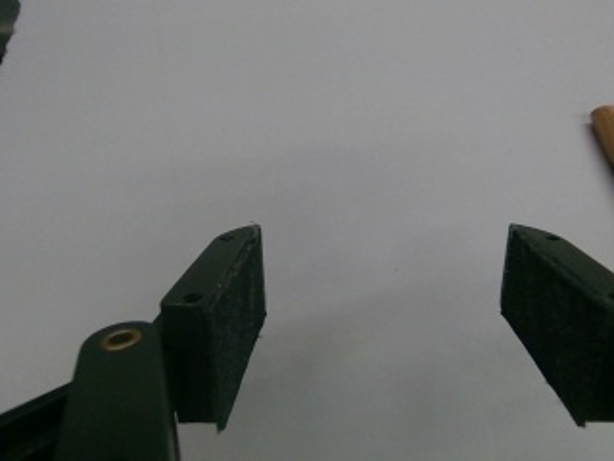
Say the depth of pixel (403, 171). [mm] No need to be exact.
172 millimeters
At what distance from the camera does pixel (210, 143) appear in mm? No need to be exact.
181 millimeters
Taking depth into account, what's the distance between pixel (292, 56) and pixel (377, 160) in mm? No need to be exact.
82 millimeters
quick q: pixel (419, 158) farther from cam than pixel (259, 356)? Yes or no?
yes
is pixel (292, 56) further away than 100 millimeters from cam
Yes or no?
yes
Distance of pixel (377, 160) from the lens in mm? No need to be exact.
176 millimeters
